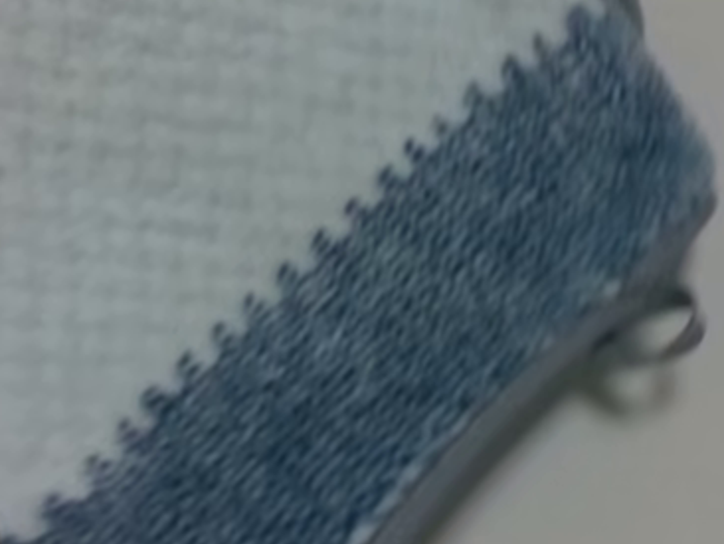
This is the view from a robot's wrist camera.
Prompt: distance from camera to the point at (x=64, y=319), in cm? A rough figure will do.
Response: 21 cm

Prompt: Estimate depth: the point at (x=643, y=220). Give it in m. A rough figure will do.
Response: 0.24 m

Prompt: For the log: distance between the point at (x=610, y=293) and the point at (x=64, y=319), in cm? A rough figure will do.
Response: 11 cm

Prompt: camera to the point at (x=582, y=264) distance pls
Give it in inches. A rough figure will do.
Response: 9 in

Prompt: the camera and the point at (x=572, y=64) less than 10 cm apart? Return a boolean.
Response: false

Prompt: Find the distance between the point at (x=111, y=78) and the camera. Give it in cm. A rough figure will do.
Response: 21 cm

